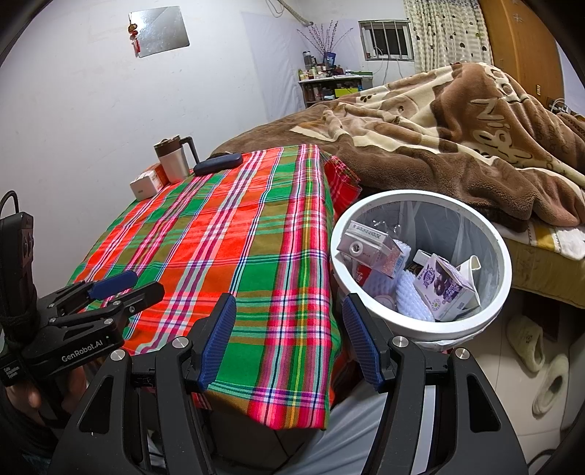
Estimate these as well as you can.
From the camera's viewpoint, the farther of the surface at 329,182 and the surface at 162,389 is the surface at 329,182.
Between the surface at 162,389 and the surface at 196,295, the distance is 22cm.
Relative to the camera, the surface at 174,96 sits at a depth of 106cm.
The z-distance from the camera to the surface at 166,118 is 107cm.
Of the surface at 196,295 and the surface at 153,277, the camera is closer to the surface at 196,295.
